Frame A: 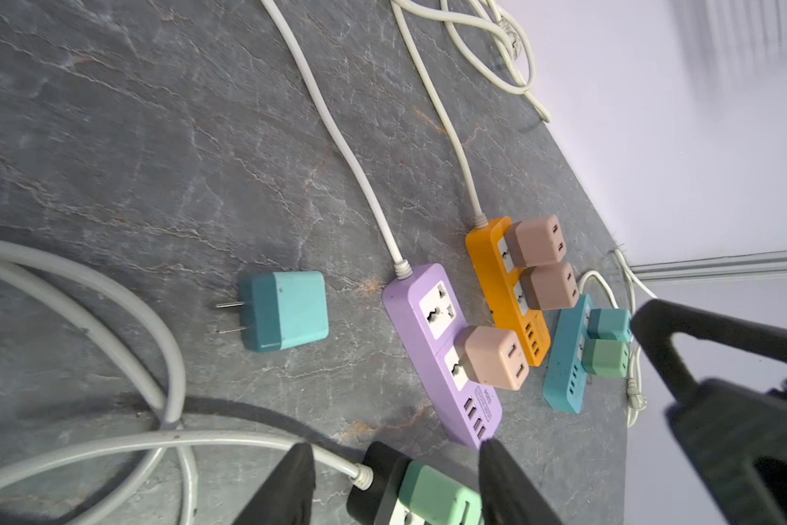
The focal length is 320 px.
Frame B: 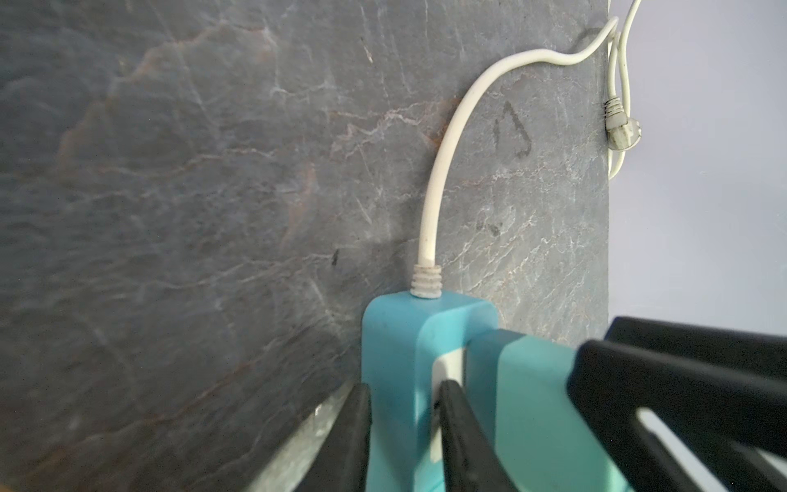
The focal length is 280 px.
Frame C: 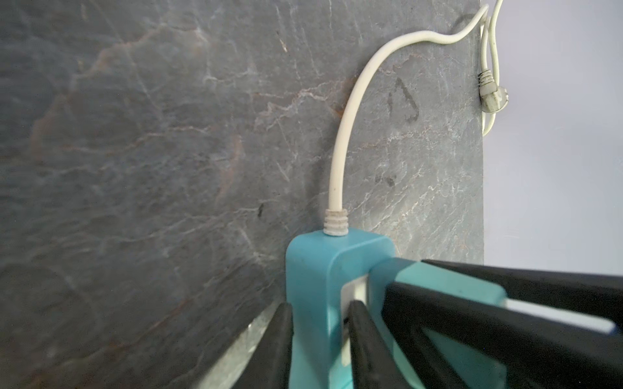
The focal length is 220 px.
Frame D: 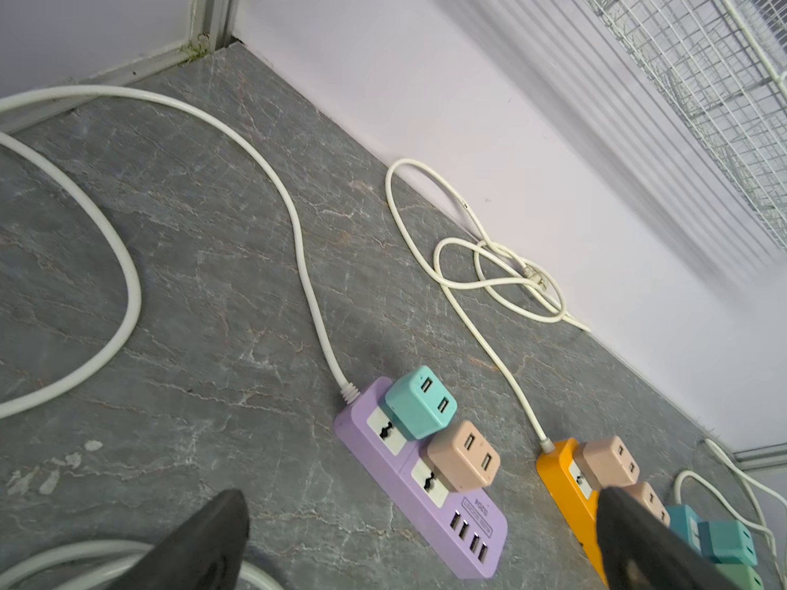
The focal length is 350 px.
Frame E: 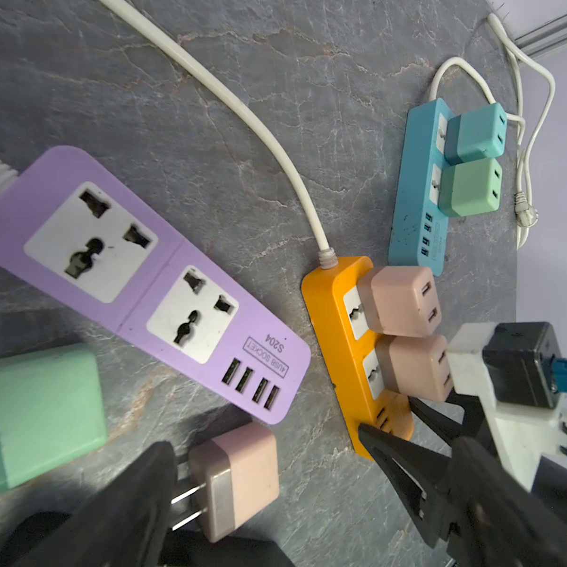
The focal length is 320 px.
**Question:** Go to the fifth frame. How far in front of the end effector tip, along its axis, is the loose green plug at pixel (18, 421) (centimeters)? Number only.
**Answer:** 2.1

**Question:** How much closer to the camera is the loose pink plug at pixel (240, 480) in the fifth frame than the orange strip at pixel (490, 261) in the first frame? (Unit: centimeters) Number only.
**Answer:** 15.6

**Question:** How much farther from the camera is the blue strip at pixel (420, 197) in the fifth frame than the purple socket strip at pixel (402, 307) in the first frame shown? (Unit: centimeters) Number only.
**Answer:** 4.5

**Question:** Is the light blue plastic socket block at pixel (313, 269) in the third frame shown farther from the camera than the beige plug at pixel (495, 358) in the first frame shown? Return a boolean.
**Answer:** False

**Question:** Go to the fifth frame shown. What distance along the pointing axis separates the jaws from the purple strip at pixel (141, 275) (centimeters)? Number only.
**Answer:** 6.3

